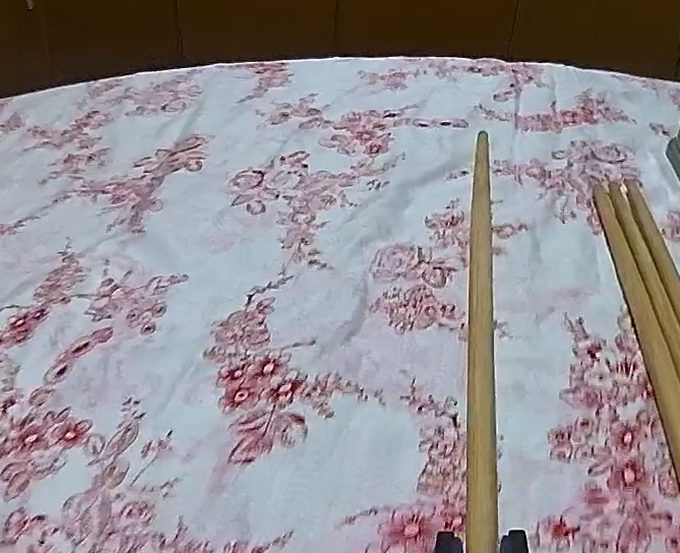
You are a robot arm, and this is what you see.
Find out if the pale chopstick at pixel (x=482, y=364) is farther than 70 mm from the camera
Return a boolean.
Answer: true
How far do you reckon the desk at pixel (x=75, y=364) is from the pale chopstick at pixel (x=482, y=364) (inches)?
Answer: 4.8
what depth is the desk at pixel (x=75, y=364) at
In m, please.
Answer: 0.180
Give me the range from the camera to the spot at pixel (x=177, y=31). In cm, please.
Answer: 139.7
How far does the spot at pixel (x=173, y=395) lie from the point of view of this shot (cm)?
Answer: 16.6
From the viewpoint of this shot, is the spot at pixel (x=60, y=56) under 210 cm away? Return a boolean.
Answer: true
